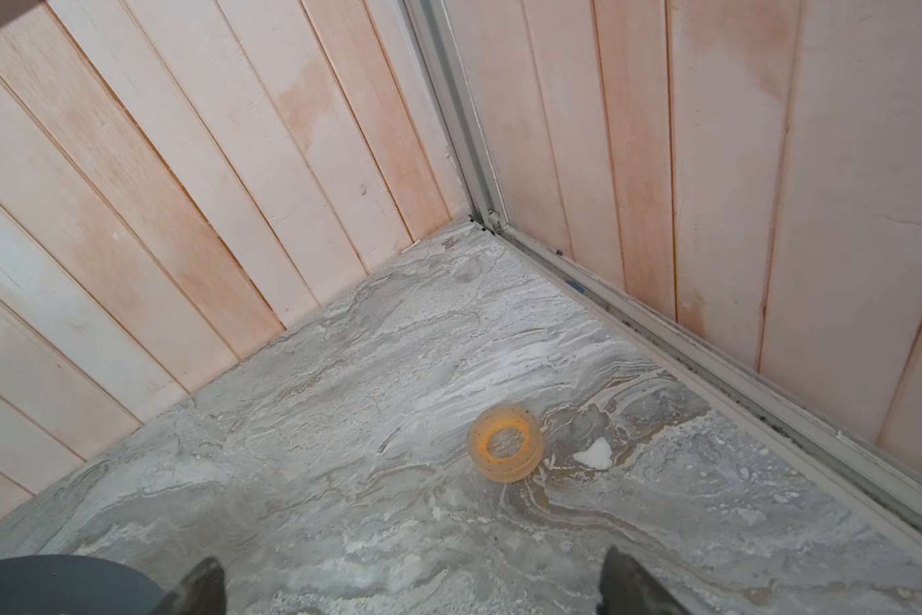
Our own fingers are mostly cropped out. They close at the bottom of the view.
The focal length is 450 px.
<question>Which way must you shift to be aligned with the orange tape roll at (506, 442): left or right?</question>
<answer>right</answer>
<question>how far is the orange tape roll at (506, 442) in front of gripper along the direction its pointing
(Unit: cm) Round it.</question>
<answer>18</answer>
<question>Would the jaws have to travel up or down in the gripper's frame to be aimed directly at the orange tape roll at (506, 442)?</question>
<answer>down</answer>
